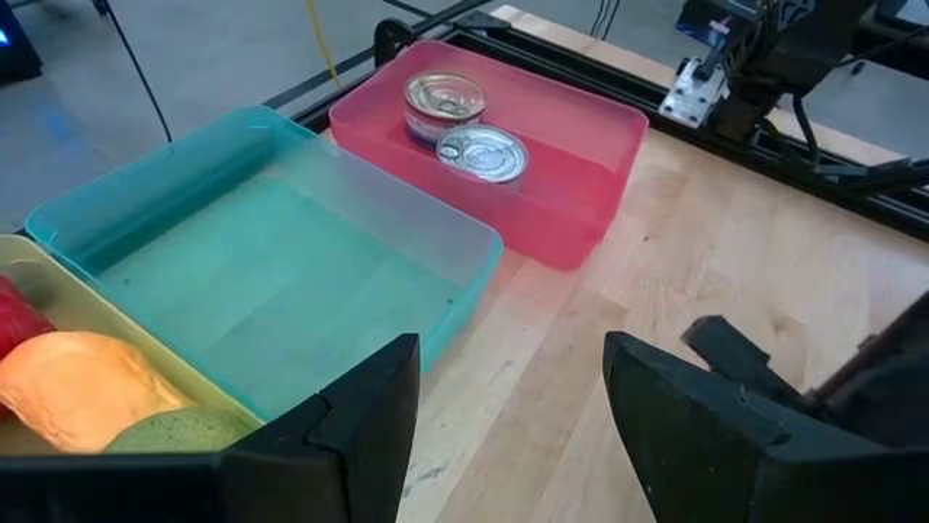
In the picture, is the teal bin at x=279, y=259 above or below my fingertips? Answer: Above.
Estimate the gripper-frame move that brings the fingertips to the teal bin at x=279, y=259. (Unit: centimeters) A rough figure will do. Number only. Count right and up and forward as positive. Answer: (-16, -7, 25)
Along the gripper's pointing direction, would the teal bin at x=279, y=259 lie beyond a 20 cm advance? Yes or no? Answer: Yes.
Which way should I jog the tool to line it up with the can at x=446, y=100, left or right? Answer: left
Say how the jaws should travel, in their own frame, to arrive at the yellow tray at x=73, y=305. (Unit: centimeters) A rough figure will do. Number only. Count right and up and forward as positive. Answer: (-24, -6, 15)
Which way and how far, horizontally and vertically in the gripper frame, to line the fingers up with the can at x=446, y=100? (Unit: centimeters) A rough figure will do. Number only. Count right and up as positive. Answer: (-3, 5)
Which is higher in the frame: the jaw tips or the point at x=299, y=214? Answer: The point at x=299, y=214.
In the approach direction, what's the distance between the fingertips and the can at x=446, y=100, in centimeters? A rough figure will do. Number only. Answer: 40
